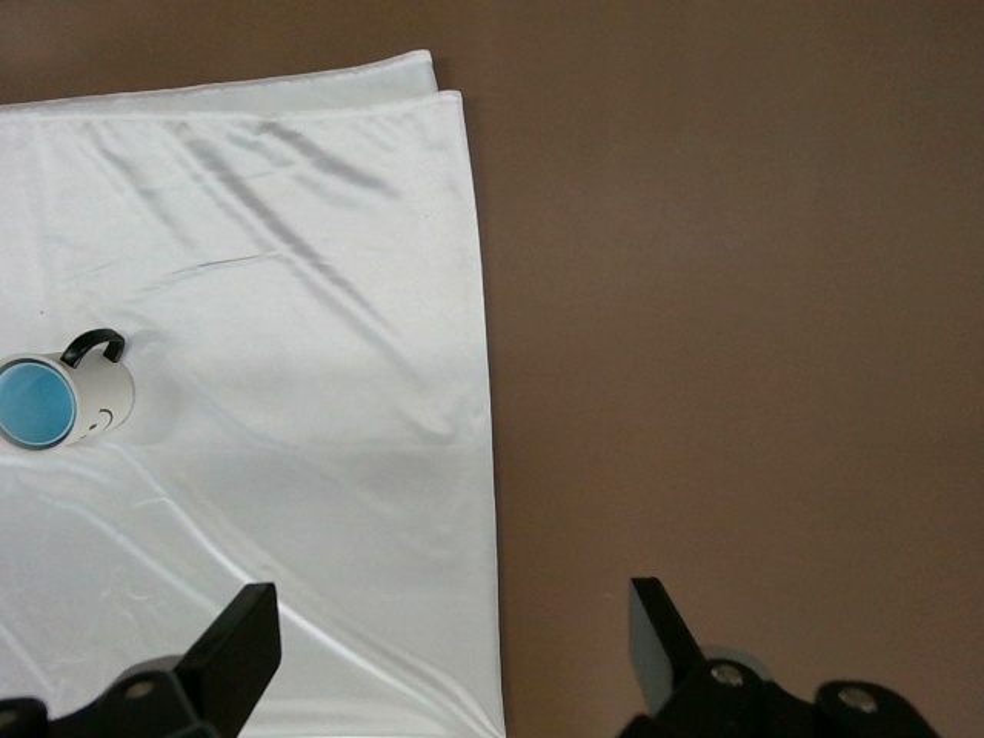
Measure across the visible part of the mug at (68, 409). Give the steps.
Real span ≈ 7.9 cm
Edge pixels: (51, 355), (79, 440)
Span in the image = sqrt((79 - 51)^2 + (440 - 355)^2) = 89 px
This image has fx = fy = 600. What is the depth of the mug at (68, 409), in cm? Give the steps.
Depth = focal length * real span / span in the image = 600 * 7.9 / 89 = 53.3 cm
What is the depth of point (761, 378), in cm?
55.4
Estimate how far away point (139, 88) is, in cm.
56.3
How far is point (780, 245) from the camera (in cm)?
53.9
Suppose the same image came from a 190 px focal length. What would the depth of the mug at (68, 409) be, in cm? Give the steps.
Depth = focal length * real span / span in the image = 190 * 7.9 / 89 = 16.9 cm
